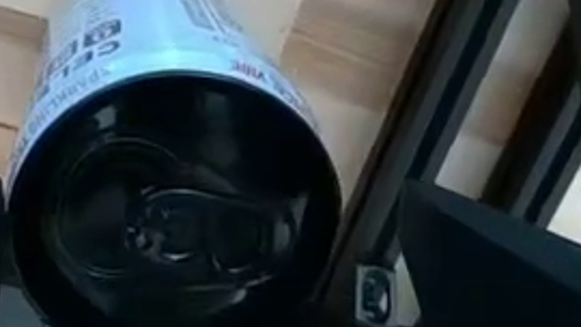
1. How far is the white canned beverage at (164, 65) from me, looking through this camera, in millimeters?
107 millimeters, roughly.
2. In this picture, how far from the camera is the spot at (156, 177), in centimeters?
11.3 centimeters or so.
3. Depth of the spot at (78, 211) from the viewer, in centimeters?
Close to 11.1 centimeters.
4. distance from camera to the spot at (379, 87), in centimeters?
29.6 centimeters, roughly.
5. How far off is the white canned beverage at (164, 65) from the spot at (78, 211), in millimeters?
Straight line: 28 millimeters.
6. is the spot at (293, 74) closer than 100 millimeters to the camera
no
